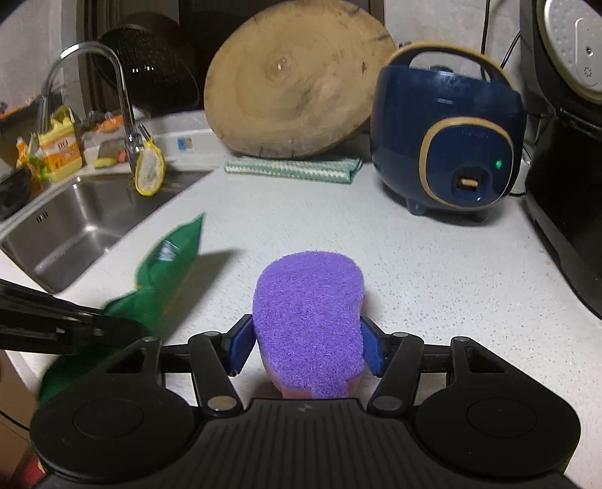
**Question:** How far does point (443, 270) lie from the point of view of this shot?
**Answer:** 25.9 centimeters.

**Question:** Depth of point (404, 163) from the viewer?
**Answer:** 30.0 centimeters.

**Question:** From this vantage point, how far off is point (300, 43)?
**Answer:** 40.2 centimeters.

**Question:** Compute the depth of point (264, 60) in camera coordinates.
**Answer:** 44.0 centimeters.

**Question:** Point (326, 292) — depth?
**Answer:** 14.7 centimeters.

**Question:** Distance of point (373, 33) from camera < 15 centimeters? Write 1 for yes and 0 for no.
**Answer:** 0

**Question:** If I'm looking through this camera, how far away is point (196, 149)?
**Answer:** 62.8 centimeters.

